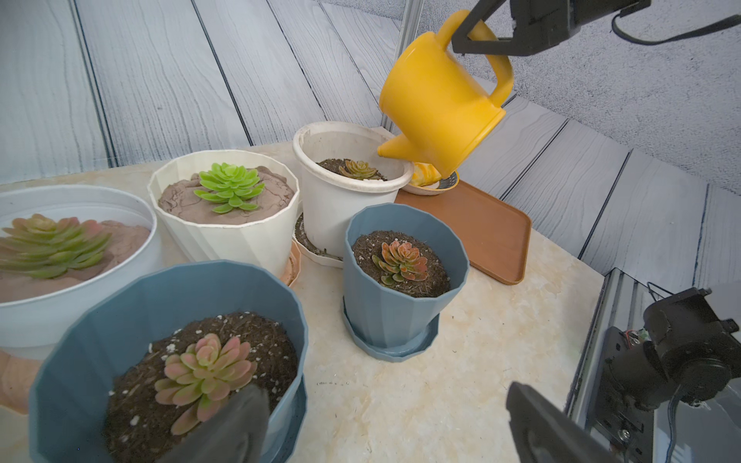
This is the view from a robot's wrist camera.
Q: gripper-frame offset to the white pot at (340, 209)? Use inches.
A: 2 left; 1 down; 10 forward
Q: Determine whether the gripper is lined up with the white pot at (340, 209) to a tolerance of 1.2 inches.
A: no
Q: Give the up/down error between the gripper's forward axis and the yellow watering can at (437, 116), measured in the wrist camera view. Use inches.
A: 3 up
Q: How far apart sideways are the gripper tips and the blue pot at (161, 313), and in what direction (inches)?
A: 6 left
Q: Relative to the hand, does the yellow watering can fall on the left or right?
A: right
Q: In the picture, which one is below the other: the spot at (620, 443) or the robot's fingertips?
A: the spot at (620, 443)
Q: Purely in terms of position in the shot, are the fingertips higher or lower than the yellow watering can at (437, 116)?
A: lower
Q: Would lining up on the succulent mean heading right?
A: no
